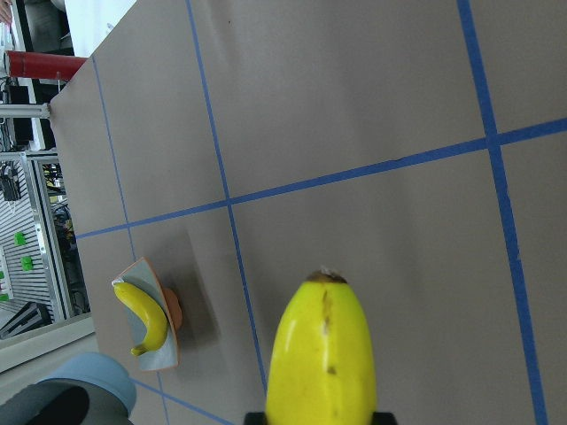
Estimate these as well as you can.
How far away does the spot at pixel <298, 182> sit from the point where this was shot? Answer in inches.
about 20.9 in
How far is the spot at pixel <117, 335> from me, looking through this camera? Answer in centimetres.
about 109.8 cm
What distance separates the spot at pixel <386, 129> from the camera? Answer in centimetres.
about 42.7 cm
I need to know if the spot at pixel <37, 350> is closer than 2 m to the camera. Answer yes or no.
yes
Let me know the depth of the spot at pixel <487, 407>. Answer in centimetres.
about 39.6 cm
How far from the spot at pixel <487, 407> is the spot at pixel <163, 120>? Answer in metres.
about 0.653 m
